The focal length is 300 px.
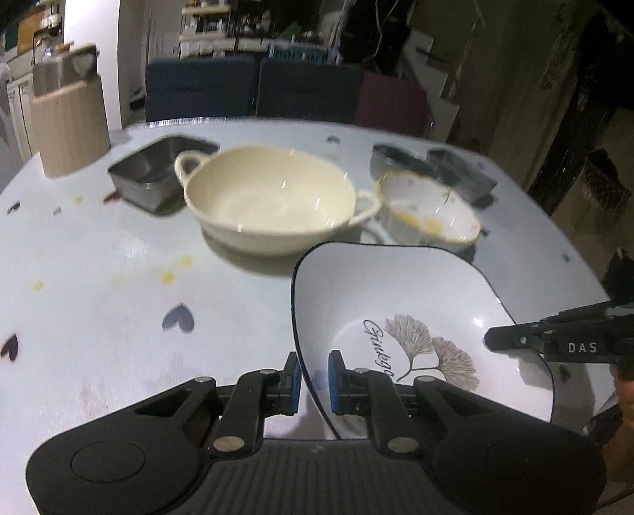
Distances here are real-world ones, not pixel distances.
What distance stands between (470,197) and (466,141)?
238.8 cm

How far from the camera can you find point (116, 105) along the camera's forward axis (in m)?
1.302

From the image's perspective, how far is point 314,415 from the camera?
19.9cm

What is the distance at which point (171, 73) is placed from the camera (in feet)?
2.176

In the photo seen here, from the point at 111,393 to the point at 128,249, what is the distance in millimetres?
157

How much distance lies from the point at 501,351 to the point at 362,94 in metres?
1.782

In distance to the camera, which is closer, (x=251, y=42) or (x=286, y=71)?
(x=286, y=71)

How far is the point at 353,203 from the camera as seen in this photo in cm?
29.4

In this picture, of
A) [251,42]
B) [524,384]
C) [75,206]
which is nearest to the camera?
[524,384]

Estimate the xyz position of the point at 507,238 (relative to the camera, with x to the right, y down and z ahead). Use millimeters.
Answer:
(327, -88, 427)

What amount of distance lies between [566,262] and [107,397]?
735mm

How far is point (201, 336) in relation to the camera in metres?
0.225

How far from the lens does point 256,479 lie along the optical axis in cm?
4.9

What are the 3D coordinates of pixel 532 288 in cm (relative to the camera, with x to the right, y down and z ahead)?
(32.1, -0.2, 35.4)

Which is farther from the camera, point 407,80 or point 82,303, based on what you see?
point 407,80

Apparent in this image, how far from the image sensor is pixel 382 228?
360 millimetres

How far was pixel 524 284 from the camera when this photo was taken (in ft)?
1.160

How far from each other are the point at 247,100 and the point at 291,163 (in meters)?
0.644

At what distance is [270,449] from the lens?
59 millimetres

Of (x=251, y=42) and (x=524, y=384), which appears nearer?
(x=524, y=384)

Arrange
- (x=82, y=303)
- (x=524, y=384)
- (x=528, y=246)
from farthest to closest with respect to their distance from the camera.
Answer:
1. (x=528, y=246)
2. (x=82, y=303)
3. (x=524, y=384)

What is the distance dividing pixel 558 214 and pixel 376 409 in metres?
2.558

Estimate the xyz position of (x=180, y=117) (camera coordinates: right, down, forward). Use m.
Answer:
(-0.445, -0.565, 0.785)
